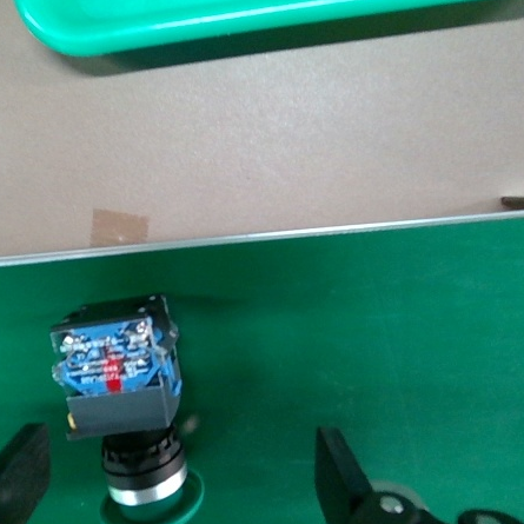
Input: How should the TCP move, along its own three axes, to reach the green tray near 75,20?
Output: Left by 2.1 in, up by 6.6 in and forward by 2.4 in
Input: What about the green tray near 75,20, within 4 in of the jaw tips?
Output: No
